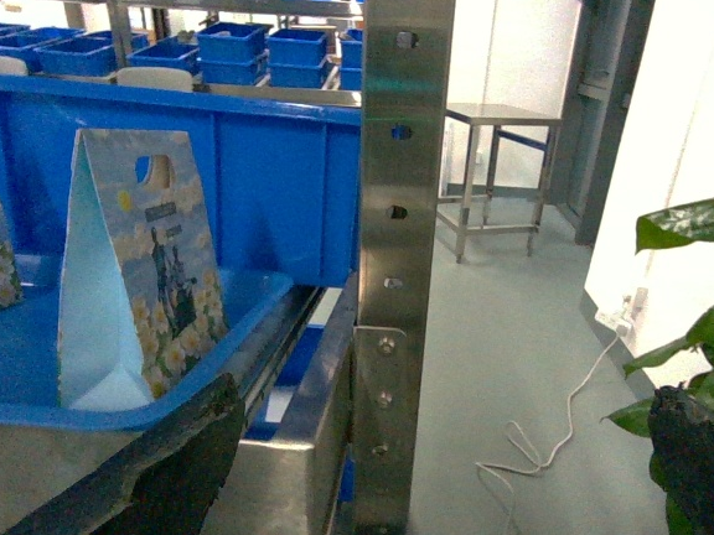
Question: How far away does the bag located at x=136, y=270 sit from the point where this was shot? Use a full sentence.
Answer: The distance from the camera to the bag located at x=136, y=270 comes out to 26.2 cm.

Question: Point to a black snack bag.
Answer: The camera can't see the black snack bag from here.

